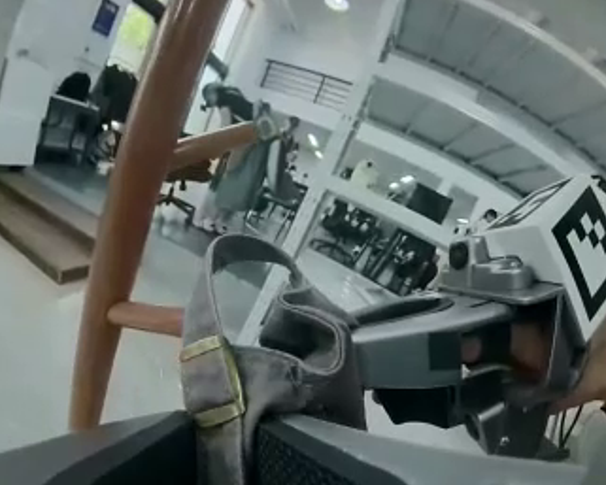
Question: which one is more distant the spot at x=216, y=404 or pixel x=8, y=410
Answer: Pixel x=8, y=410

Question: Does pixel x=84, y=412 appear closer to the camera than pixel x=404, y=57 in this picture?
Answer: Yes

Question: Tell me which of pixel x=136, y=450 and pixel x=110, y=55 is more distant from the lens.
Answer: Pixel x=110, y=55

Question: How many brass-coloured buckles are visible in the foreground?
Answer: One buckle.

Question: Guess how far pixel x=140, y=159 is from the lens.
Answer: 14.6 centimeters

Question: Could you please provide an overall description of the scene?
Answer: The photo shows a bright indoor workspace, seen at a tilt, with a pale floor, white structural beams and office furniture in the background. In the foreground, a grey fabric item with a strap is by the gripper's jaws, next to a grey mechanical device carrying a patterned marker block. Reddish-brown wooden furniture parts cross the left side of the view.

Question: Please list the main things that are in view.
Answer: In view are a grey fabric item with a strap, a wooden furniture frame, a grey device bearing a black-and-white marker block, office chairs, wooden steps and a railing.

